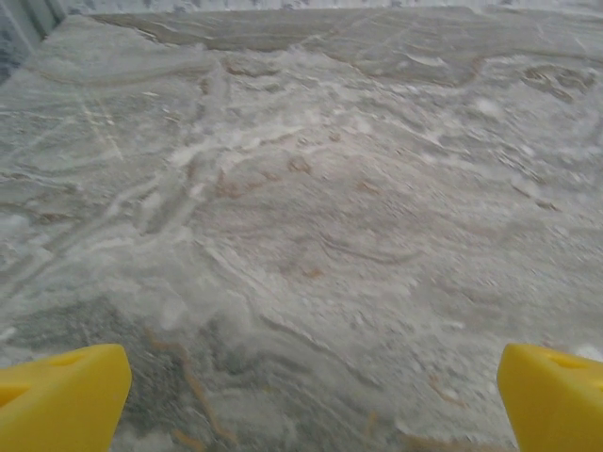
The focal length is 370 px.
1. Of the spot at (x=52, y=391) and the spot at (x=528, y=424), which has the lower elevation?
the spot at (x=528, y=424)
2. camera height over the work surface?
153 mm
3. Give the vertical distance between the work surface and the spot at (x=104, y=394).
66 mm
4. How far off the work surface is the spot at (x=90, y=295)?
0 mm
